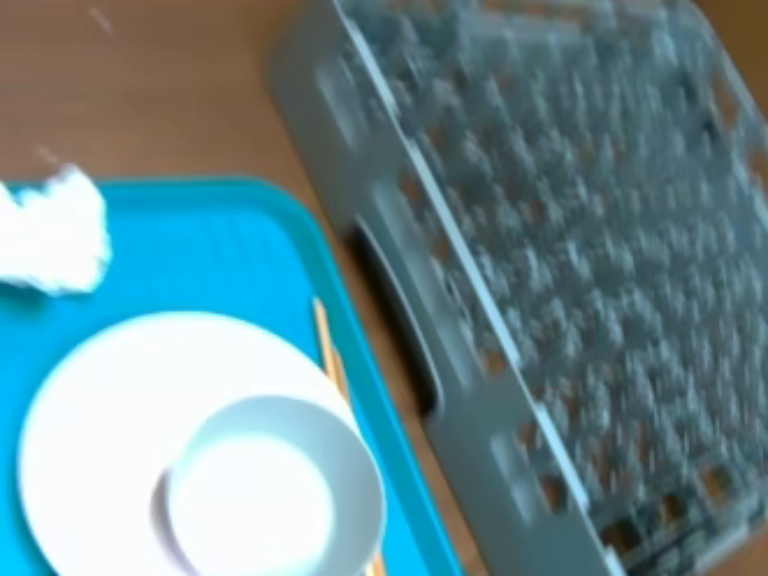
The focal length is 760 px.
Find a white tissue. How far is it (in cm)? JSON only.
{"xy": [38, 231], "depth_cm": 39.9}
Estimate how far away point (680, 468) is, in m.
0.627
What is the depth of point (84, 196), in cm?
42.4
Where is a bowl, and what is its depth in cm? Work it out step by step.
Pixel: (277, 498)
Endpoints: (188, 442), (367, 562)
Span in pixels = sqrt((367 - 188)^2 + (562 - 442)^2) = 216 px
Physical span: about 12.0 cm
Depth = focal length * physical span / span in pixels = 760 * 12.0 / 216 = 42.2 cm
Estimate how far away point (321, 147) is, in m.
0.547
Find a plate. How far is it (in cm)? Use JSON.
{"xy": [163, 368], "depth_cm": 43.1}
